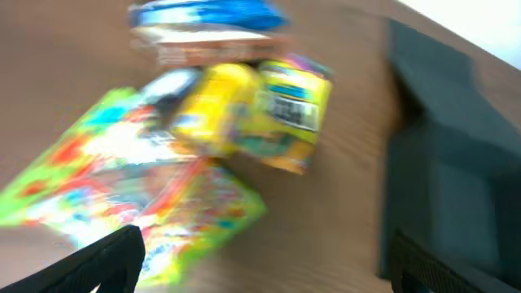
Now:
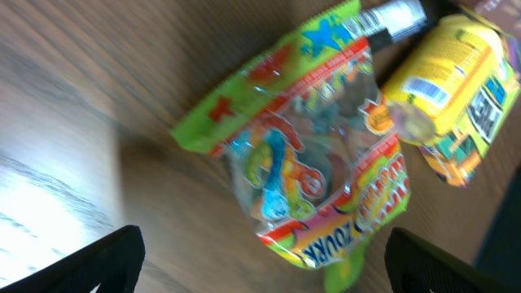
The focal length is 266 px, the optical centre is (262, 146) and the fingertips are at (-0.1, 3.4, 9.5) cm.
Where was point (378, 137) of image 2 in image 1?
[183, 164]
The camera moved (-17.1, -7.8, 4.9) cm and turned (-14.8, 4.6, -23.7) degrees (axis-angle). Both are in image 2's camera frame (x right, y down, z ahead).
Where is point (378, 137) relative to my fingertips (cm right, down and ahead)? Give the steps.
Same point in image 1: (183, 164)
Lens distortion: small
Without the rotation = (183, 164) rotated by (14.8, -4.6, 23.7) degrees = (171, 56)
Parallax in x = 171 − 378 = -207 px
Pixels from centre = 171 − 262 = -91 px
Depth = (focal length × move right − pixels from centre × move ahead) ÷ parallax = (266 × (-17.1) − (-91) × 4.9) ÷ (-207) = (-4548.6 − (-445.9)) ÷ (-207) = -4102.7 ÷ (-207) = 19.8 cm
Right of the camera = (x − centre x) × depth ÷ focal length = (378 − 262) × 19.8 ÷ 266 = 8.6 cm
Down from the camera = (y − centre y) × depth ÷ focal length = (137 − 146) × 19.8 ÷ 266 = -0.7 cm
From the fingertips = (right, down, depth) − fingertips = (8.6, -0.7, 19.8) − (-0.1, 3.4, 9.5) = (8.7, -4.1, 10.3) cm
Between the fingers? no
